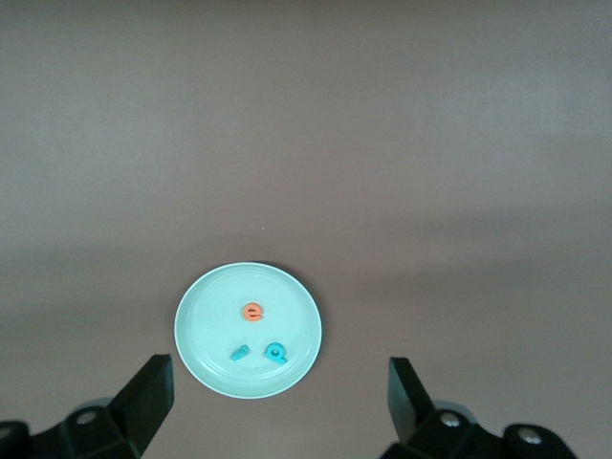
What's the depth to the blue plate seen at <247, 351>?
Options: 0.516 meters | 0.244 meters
0.516 meters
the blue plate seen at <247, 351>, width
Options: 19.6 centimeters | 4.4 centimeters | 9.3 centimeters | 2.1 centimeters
19.6 centimeters
